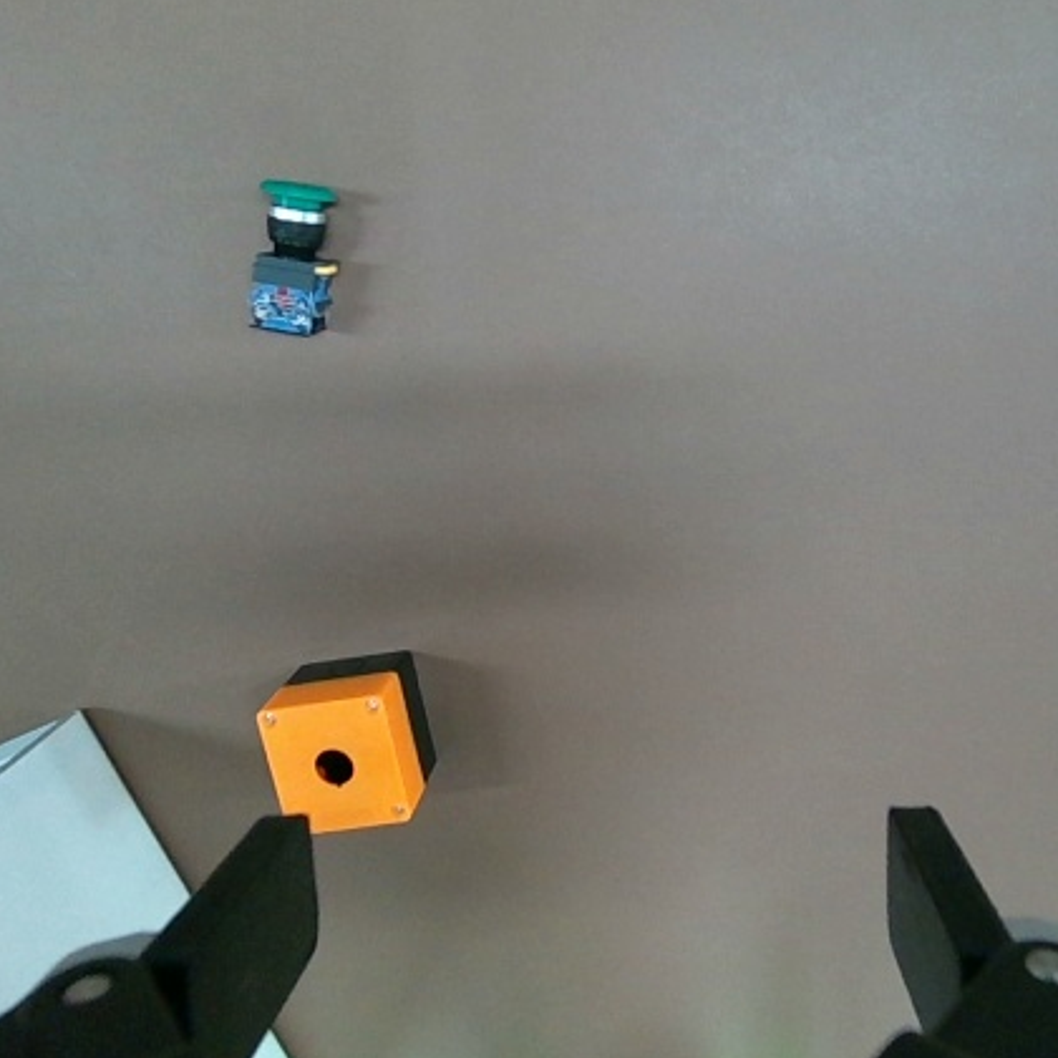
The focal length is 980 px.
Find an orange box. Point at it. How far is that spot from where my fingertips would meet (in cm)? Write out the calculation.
Where the fingertips would meet: pixel (601, 827), depth ≈ 16.4 cm
Orange box: pixel (348, 746), depth ≈ 53.4 cm
Forward = object depth - fingertip depth = 53.4 - 16.4 = 37.0 cm
Right of the fingertips ≈ -16.3 cm
Down from the fingertips ≈ 9.1 cm
Total distance = sqrt(forward^2 + right^2 + down^2) = sqrt(37.0^2 + (-16.3)^2 + 9.1^2) = 41.4 cm
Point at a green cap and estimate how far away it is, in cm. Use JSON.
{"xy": [303, 197], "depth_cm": 50.0}
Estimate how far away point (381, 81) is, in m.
0.515
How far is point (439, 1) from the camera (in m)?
0.506
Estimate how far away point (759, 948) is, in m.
0.633
